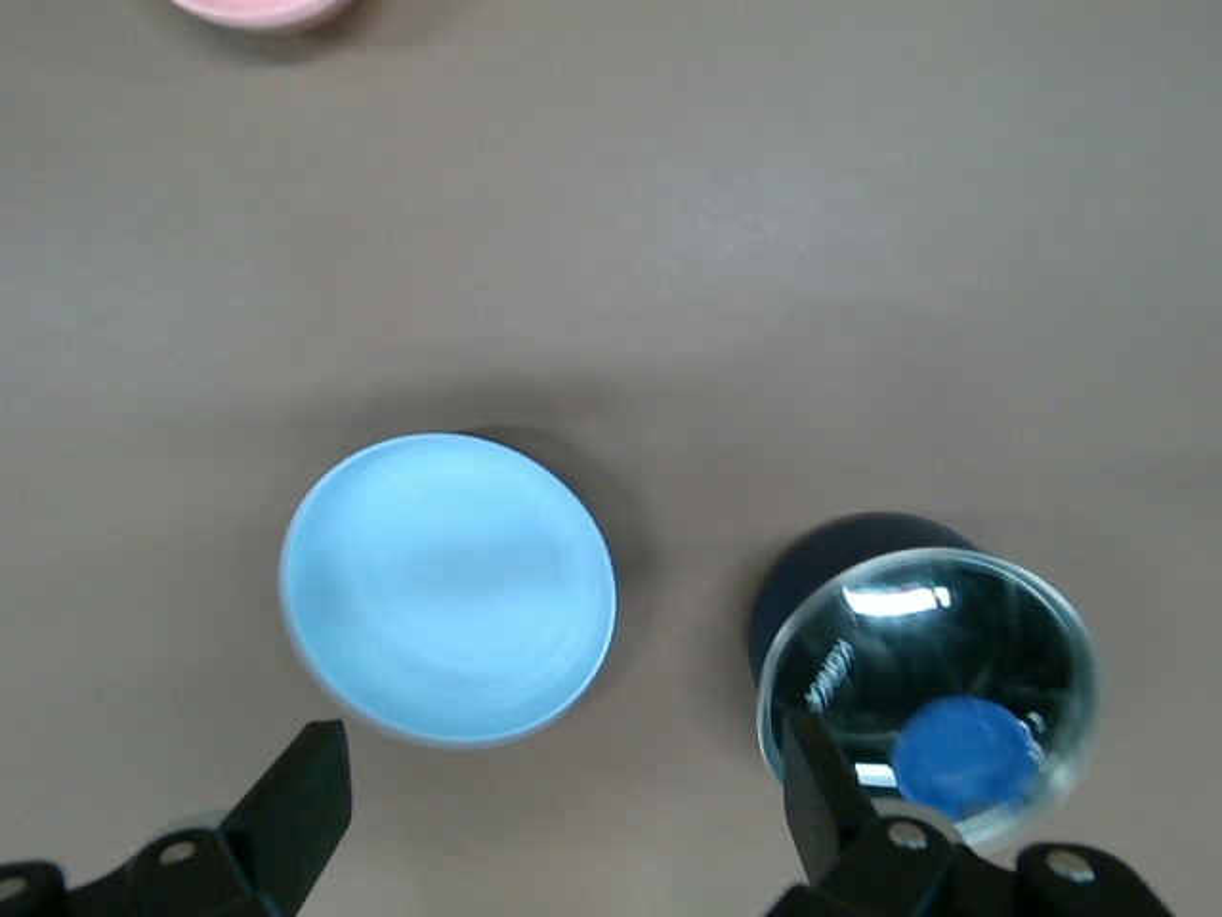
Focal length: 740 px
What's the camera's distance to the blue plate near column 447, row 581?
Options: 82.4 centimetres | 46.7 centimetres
46.7 centimetres
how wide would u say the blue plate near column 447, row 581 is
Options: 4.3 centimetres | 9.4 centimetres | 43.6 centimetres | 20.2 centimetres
20.2 centimetres
